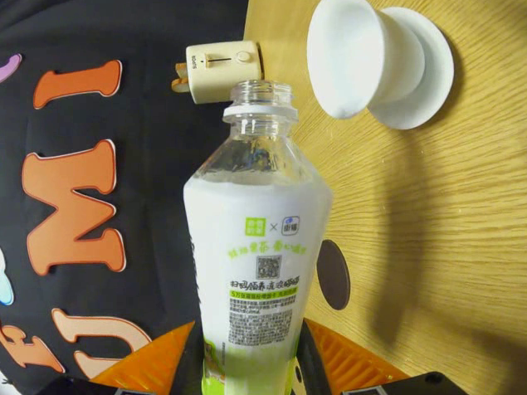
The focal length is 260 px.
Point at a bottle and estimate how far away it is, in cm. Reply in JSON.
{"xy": [255, 259], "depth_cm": 8.5}
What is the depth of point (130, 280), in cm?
61.4
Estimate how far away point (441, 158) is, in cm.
13.3
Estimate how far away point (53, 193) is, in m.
0.582
